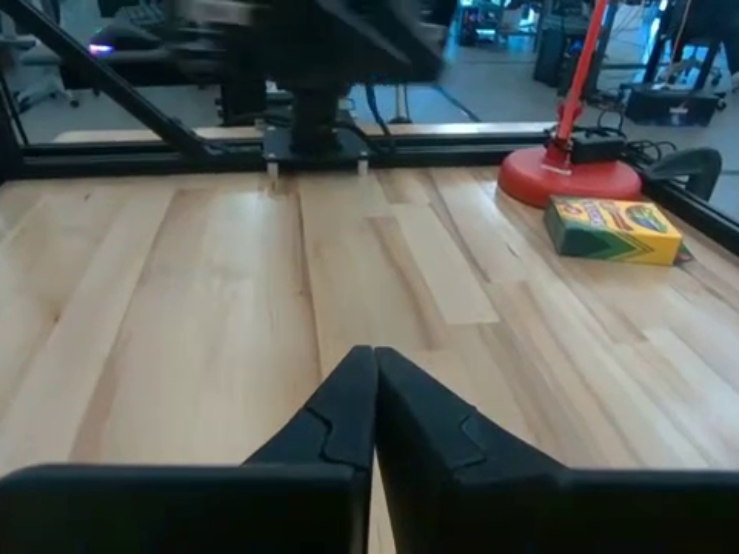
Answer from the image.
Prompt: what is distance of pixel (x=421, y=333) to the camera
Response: approximately 35 cm

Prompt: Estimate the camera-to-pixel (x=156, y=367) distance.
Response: approximately 31 cm

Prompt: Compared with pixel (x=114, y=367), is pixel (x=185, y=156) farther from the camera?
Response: yes

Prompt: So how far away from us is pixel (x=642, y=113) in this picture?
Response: approximately 372 cm

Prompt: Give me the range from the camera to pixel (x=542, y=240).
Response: approximately 48 cm

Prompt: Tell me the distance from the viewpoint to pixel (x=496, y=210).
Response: approximately 53 cm

